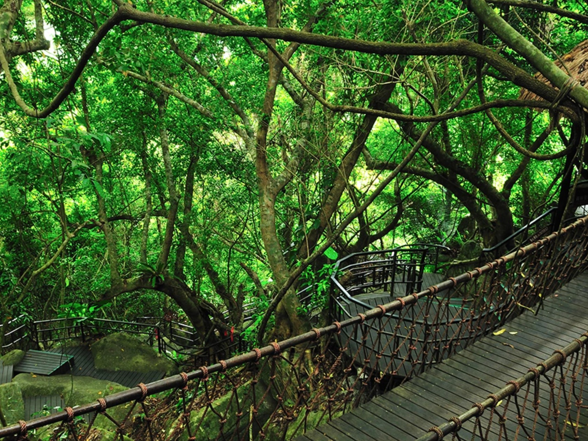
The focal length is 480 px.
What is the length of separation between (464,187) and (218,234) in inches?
290

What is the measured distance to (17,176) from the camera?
10.3 meters

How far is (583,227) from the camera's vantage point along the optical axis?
680 cm

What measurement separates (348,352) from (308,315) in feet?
5.97

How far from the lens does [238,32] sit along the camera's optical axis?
253 centimetres

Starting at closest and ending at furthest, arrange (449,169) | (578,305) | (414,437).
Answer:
(414,437), (578,305), (449,169)

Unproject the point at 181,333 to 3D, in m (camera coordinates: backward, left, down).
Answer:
(-15.39, 3.71, 3.70)

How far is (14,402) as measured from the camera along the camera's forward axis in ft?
29.9

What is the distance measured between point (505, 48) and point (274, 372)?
8446 millimetres

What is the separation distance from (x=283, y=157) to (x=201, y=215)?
4.48m

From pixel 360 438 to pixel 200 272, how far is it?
36.8ft

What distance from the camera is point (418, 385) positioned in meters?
4.97

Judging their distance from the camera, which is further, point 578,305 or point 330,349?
point 330,349

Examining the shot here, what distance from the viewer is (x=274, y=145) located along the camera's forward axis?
11.0 m

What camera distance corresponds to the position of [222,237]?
13.6 m

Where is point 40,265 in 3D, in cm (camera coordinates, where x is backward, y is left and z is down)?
(-1325, 733, 130)

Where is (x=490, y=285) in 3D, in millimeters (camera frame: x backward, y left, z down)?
(-5753, -2289, 757)

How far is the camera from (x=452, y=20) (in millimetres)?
6515

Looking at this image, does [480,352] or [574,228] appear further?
[574,228]

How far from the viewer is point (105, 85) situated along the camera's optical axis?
37.6ft

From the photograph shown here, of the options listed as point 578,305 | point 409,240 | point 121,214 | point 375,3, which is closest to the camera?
point 578,305

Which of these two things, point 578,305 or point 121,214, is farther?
point 121,214

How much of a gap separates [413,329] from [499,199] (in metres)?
6.92
